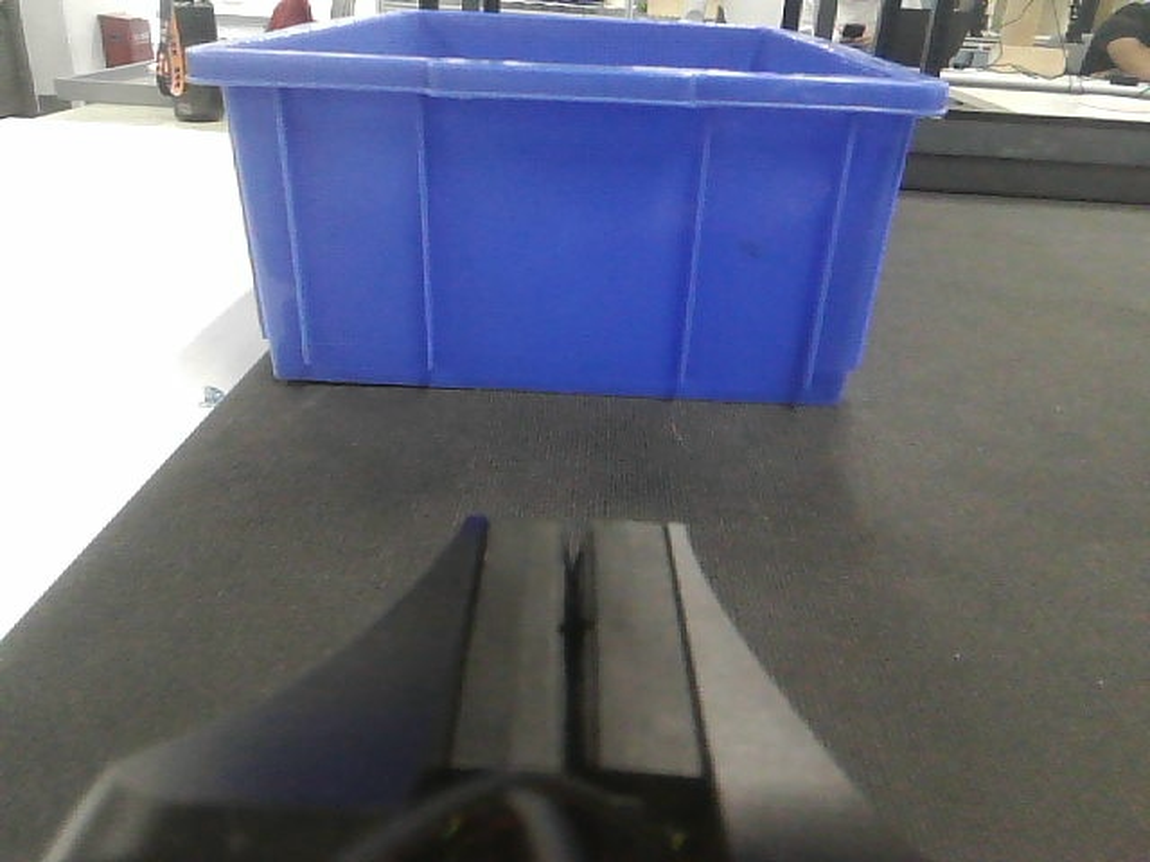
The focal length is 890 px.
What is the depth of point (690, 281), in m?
0.448
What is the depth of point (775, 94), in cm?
40.2
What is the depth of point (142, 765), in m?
0.064
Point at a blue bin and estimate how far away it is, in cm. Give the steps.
Position in the image: (556, 234)
Endpoints: (239, 189), (890, 219)
Apparent size = √((890 − 239)² + (219 − 189)²) = 652 px
True size ≈ 31.9 cm
Depth = focal length × true size / apparent size = 890 × 31.9 / 652 = 43.5 cm
